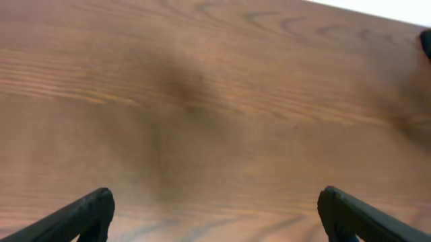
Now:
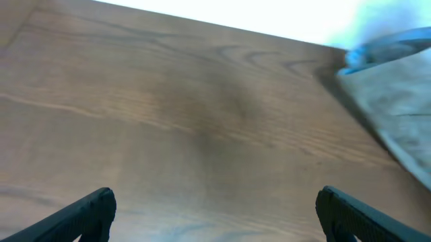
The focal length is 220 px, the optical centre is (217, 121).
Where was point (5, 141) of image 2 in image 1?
out of view
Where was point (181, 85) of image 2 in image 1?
[114, 44]
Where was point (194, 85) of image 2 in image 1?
[132, 43]
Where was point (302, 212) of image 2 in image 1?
[283, 187]
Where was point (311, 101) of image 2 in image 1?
[279, 57]
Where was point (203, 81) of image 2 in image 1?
[144, 37]
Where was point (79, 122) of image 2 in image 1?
out of view
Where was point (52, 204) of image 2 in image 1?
out of view
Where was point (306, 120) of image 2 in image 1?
[276, 79]
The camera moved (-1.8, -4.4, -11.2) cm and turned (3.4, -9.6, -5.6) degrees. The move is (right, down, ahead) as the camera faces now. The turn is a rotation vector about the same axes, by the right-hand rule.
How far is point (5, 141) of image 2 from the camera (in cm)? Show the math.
Match in image 1: out of view, so can't triangulate
Depth ≈ 45.9 cm
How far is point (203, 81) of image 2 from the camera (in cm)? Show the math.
Match in image 1: (144, 37)
Lens distortion: small
Without the rotation = (144, 37) rotated by (-3.4, 9.6, 5.6) degrees = (191, 50)
Parallax in y = 50 - 81 = -31 px
Pixels from centre = 50 - 121 = -71 px
Depth = (focal length * move down - pixels from centre * move ahead) / parallax = (220 * (-4.4) - (-71) * (-11.2)) / (-31) = (-968 - 795.2) / (-31) = -1763.2 / (-31) = 56.9 cm
